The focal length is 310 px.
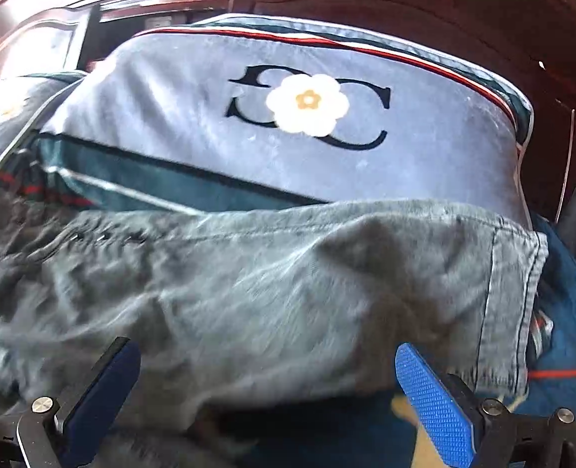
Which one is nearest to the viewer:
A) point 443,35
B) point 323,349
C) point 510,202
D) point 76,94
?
point 323,349

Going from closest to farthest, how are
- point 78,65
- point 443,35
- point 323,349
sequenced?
point 323,349
point 443,35
point 78,65

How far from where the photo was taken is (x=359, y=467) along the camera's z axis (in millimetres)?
160

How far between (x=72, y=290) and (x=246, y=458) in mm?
194

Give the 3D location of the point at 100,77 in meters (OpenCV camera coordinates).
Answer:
(-0.244, -0.215, 0.315)

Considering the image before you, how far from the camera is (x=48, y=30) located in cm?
47.5

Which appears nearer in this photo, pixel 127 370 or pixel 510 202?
pixel 127 370

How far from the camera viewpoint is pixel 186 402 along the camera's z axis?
0.526 feet

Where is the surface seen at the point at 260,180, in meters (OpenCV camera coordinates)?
(-0.026, -0.051, 0.289)

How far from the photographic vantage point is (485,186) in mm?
257

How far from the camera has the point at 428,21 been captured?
14.55 inches

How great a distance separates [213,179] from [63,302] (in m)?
0.181

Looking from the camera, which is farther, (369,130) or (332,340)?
(369,130)

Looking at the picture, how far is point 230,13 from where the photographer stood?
418 mm

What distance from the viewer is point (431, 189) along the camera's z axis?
0.259 metres

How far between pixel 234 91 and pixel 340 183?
0.507 ft

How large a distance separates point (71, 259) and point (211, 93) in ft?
0.739

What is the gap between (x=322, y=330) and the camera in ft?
0.568

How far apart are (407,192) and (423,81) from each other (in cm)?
15.2

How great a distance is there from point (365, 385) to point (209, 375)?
0.313ft

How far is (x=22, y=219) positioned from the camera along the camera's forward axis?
24.3cm

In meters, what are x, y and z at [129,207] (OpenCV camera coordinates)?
(-0.165, -0.029, 0.291)

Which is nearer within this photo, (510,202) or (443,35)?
(510,202)
